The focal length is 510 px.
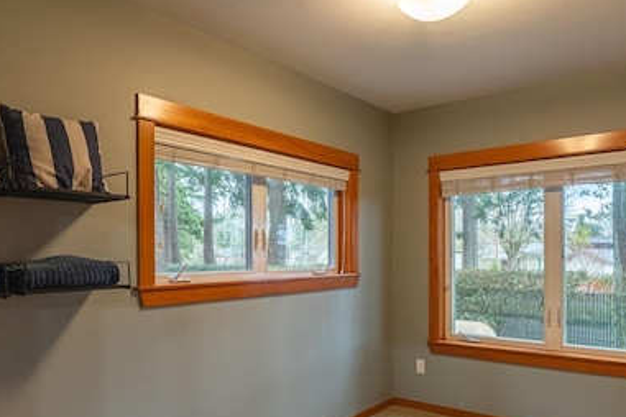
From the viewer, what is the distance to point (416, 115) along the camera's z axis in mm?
4251

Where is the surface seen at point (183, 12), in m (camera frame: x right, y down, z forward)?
(-0.63, -0.95, 2.64)

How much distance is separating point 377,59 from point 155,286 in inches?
73.9

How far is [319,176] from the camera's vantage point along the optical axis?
3.60 metres

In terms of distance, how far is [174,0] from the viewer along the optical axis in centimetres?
253

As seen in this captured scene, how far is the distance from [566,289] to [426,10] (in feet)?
7.47

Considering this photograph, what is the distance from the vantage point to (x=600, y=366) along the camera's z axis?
10.6ft

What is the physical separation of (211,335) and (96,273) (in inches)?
35.7

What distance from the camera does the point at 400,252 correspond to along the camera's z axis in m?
4.25

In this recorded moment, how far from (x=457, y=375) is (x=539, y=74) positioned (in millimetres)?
2251

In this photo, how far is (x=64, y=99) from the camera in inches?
88.3

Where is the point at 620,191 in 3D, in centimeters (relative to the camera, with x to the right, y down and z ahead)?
(203, -11, 331)

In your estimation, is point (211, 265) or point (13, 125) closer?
point (13, 125)

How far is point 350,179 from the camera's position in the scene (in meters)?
3.89

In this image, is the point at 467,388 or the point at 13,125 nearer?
the point at 13,125

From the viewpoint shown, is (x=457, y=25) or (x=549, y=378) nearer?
(x=457, y=25)

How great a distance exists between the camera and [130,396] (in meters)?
2.35

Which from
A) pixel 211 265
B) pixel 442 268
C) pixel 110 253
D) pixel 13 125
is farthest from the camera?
pixel 442 268

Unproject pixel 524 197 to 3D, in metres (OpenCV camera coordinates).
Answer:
(1.56, -0.07, 3.72)

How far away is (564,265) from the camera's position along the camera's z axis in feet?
11.5

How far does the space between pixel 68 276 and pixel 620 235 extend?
128 inches

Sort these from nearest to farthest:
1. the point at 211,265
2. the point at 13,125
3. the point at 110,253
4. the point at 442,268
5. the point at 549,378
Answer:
1. the point at 13,125
2. the point at 110,253
3. the point at 211,265
4. the point at 549,378
5. the point at 442,268

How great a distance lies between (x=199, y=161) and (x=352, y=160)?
4.60 ft
